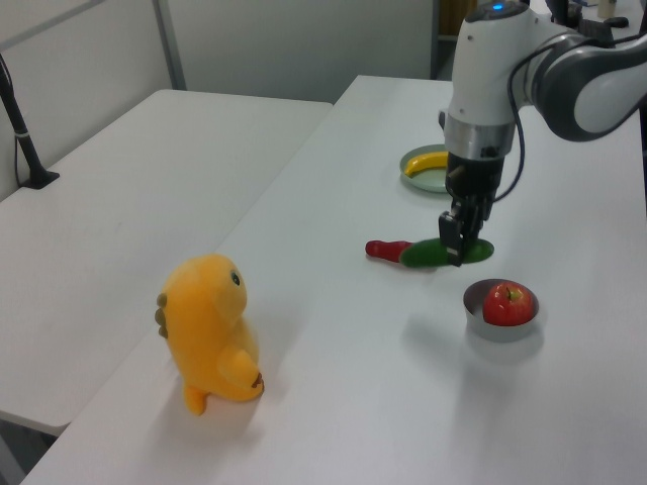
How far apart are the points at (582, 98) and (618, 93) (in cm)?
3.8
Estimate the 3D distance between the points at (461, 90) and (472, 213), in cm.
17.9
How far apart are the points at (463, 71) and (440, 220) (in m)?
0.199
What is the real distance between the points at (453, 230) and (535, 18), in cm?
27.9
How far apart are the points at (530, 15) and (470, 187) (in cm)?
22.0
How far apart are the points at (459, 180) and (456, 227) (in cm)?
6.3
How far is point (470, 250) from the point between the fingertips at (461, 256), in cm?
2.2
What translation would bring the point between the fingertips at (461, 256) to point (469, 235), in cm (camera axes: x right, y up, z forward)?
1.2, 3.0, 0.0
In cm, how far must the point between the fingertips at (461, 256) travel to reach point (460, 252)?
4.0
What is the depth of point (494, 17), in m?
0.701
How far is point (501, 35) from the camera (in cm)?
70.1
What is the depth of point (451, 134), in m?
0.794
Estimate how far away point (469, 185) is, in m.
0.815
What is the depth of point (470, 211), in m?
0.851
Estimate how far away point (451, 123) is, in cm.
78.8
